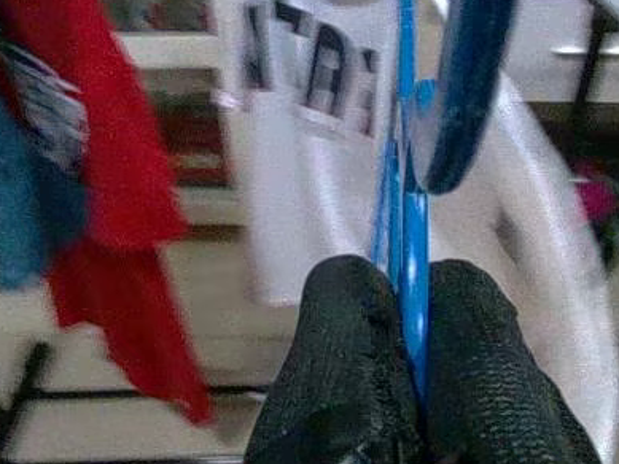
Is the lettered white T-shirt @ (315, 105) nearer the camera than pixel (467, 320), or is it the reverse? pixel (467, 320)
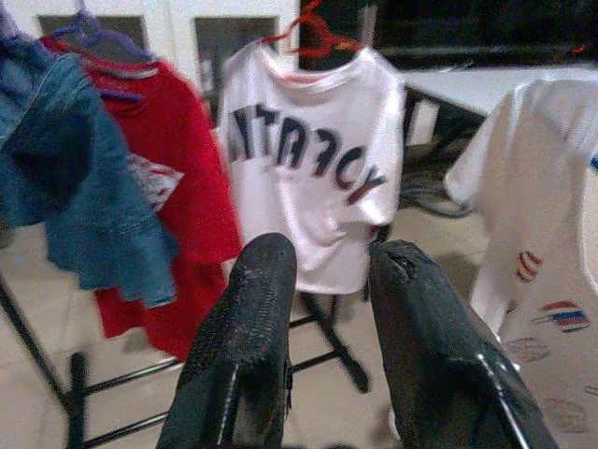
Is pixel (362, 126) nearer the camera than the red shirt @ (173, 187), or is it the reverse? red shirt @ (173, 187)
